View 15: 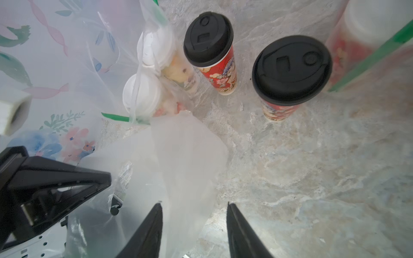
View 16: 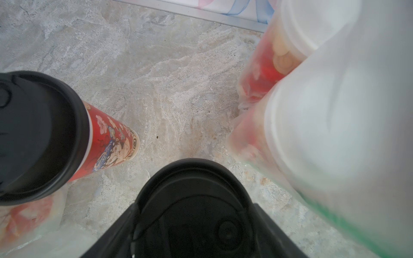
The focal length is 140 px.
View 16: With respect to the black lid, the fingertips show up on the right side of the frame.
